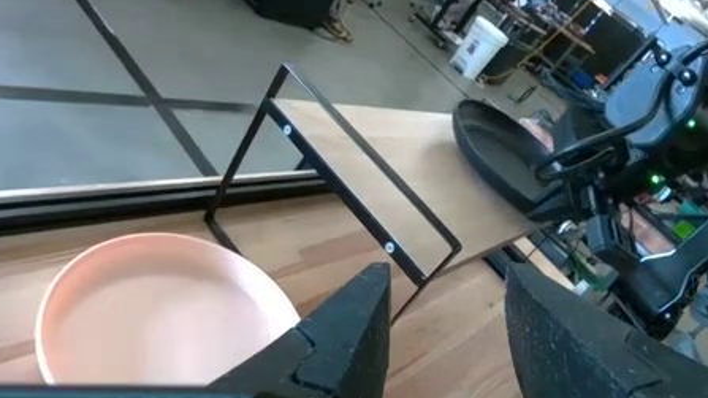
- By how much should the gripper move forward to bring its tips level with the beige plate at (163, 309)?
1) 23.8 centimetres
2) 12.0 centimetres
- 1)
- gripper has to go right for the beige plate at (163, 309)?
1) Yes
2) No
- 2)
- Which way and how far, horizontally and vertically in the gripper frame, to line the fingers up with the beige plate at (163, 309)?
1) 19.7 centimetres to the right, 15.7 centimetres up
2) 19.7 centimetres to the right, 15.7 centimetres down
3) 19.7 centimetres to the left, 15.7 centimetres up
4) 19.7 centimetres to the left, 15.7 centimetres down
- 4)
